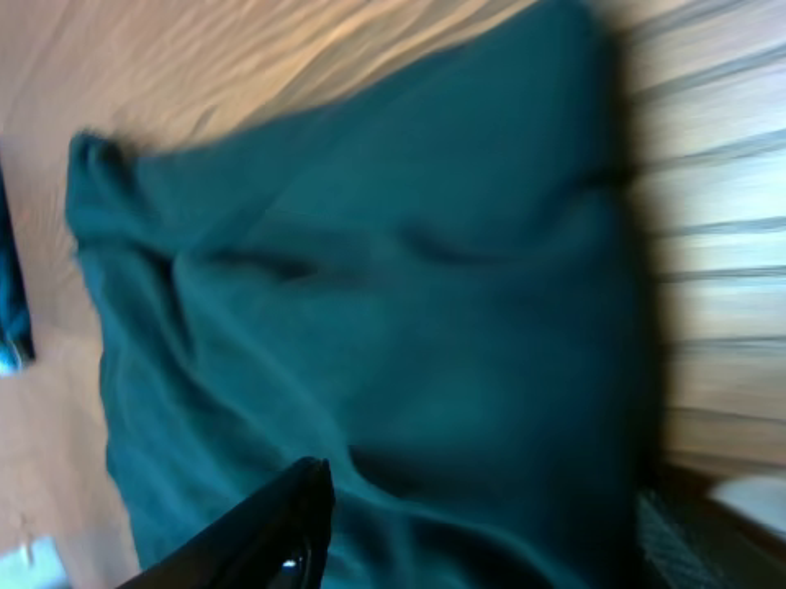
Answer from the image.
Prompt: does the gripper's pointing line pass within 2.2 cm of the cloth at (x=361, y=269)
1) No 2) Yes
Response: 1

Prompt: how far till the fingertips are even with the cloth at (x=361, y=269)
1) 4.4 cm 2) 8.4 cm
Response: 1

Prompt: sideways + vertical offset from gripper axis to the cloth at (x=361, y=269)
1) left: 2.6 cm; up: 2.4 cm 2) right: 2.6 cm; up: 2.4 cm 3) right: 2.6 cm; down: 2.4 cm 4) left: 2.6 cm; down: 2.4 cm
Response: 1

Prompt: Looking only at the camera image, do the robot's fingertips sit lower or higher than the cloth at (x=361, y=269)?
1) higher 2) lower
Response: 2

